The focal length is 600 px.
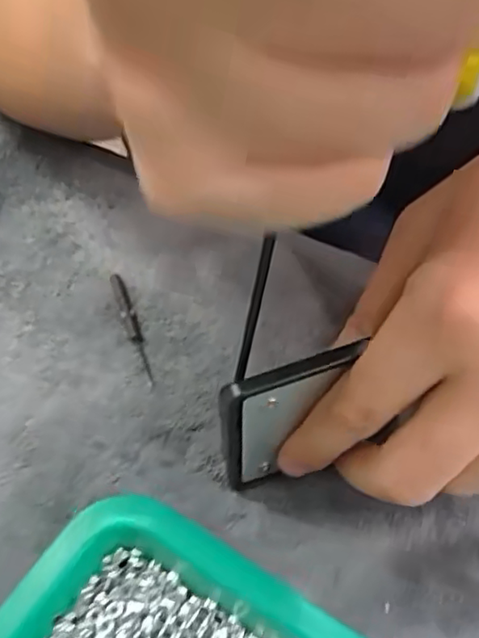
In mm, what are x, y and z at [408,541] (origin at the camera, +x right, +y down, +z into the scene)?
(62, 81, 212)

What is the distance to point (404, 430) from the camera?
0.17 metres

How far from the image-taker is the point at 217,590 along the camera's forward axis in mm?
192

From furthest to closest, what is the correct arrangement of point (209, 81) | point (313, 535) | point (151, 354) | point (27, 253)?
point (27, 253) > point (151, 354) > point (313, 535) > point (209, 81)

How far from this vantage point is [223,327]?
0.27m

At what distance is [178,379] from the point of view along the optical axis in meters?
0.25

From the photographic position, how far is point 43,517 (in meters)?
0.21

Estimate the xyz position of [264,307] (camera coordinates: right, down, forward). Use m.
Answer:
(0.011, -0.004, 0.271)

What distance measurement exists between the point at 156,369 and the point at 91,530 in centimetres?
8.0

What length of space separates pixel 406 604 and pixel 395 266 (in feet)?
0.38

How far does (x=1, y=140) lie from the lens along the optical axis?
12.64 inches

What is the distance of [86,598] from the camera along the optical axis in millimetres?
187

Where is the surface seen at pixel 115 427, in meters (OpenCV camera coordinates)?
(-0.050, 0.044, 0.237)

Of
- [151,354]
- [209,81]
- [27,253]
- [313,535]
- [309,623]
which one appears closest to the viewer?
[209,81]

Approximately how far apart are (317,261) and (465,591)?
0.15 metres

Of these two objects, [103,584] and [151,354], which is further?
[151,354]

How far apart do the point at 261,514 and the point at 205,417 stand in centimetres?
4.6

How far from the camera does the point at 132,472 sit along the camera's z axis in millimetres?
224

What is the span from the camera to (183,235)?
0.973 ft

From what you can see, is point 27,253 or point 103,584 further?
point 27,253

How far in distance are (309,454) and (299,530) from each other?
3.5 cm

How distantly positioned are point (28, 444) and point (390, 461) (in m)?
0.14

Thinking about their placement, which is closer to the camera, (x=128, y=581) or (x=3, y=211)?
(x=128, y=581)
